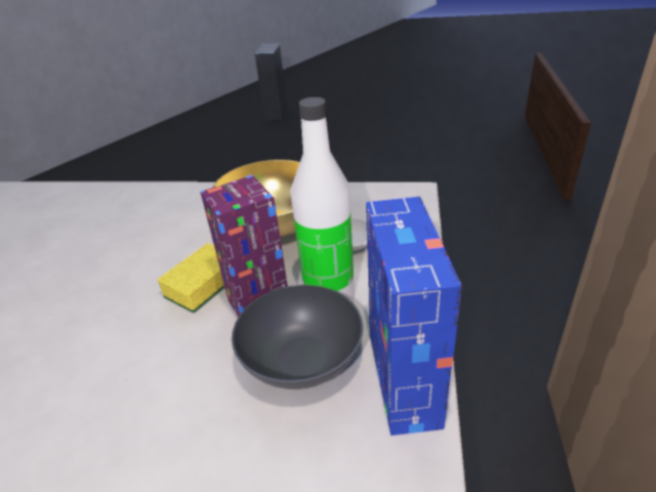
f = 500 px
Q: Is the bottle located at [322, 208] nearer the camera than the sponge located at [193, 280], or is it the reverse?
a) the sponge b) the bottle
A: b
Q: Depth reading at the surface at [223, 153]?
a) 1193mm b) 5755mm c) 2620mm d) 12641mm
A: c
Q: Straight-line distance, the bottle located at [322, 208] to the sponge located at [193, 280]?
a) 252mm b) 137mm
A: a
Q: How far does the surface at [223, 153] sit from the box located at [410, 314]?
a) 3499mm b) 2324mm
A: b
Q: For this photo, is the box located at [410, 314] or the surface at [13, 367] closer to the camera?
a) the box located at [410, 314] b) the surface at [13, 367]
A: a
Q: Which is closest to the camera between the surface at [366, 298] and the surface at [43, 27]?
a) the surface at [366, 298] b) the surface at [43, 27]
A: a
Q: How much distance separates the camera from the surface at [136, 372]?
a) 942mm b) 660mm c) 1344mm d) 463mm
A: b
